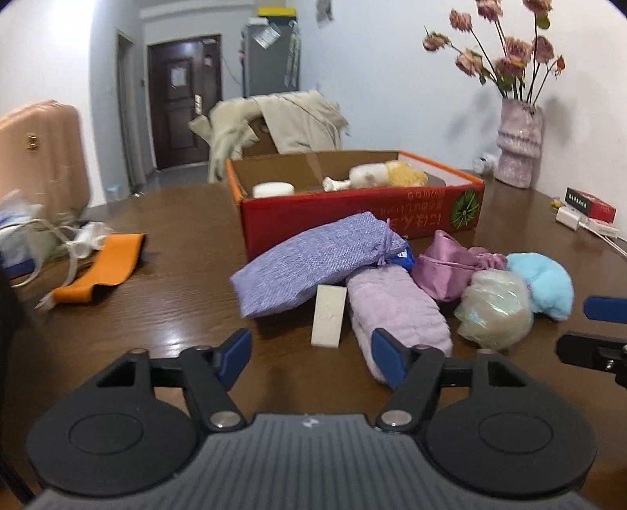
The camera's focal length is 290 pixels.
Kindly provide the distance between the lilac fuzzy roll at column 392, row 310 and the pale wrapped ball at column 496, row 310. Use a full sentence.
The Euclidean distance from the lilac fuzzy roll at column 392, row 310 to the pale wrapped ball at column 496, row 310 measures 3.0 in.
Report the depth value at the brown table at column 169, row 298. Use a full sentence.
The brown table at column 169, row 298 is at a depth of 9.8 in.
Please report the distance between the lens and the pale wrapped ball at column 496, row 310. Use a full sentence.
From where the picture was taken, the pale wrapped ball at column 496, row 310 is about 6.7 in away.
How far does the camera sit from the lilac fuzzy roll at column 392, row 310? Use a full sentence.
In this image, the depth of the lilac fuzzy roll at column 392, row 310 is roughly 7.1 in.
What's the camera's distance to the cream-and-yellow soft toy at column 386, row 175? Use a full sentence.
The range from the camera to the cream-and-yellow soft toy at column 386, row 175 is 18.3 in.
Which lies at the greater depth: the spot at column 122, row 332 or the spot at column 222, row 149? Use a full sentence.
Between the spot at column 122, row 332 and the spot at column 222, row 149, the object deeper in the scene is the spot at column 222, row 149.
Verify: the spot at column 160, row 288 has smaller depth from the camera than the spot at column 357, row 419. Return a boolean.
false
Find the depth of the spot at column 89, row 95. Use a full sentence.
Relative to the camera, the spot at column 89, row 95 sits at a depth of 64.4 in.
